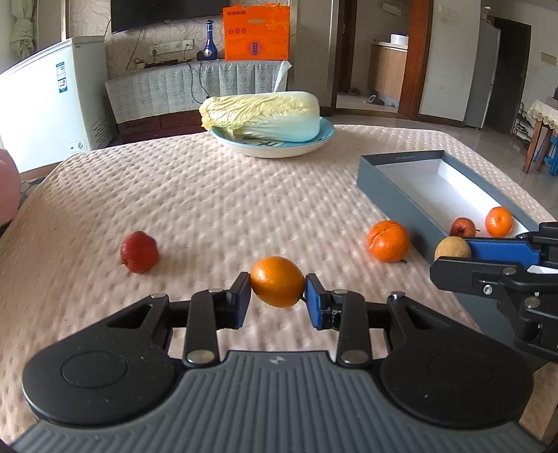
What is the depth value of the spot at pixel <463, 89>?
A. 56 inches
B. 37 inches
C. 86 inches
C.
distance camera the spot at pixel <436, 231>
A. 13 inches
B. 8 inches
B.
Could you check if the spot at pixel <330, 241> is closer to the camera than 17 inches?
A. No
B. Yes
B.
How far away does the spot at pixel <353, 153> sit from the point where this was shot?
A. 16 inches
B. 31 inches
A.
